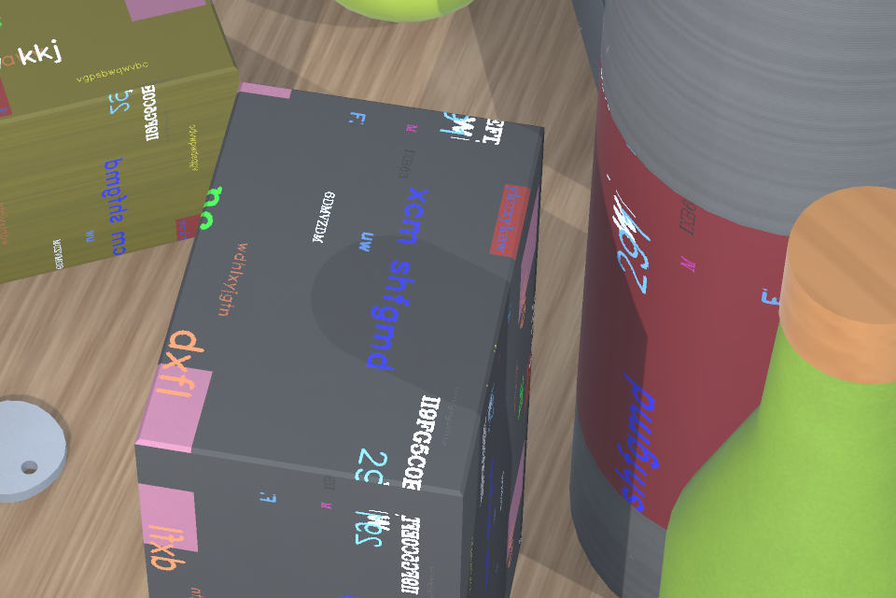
[request] How much more depth does pixel x=623, y=564 have than the box near x=347, y=358 in inches?
[reply] ~5.4 in.
[request] Can you tell if pixel x=615, y=352 is more than 19 in away from the camera?
[reply] Yes.
[request] Compare the depth of pixel x=12, y=497 and pixel x=809, y=431; which is closer to the camera?
[reply] Pixel x=809, y=431.
[request] Quick sanity check: pixel x=433, y=361 more than 40 in out from the camera?
[reply] No.
[request] Distance of pixel x=43, y=540 from the lens in inches?
[reply] ~33.1 in.
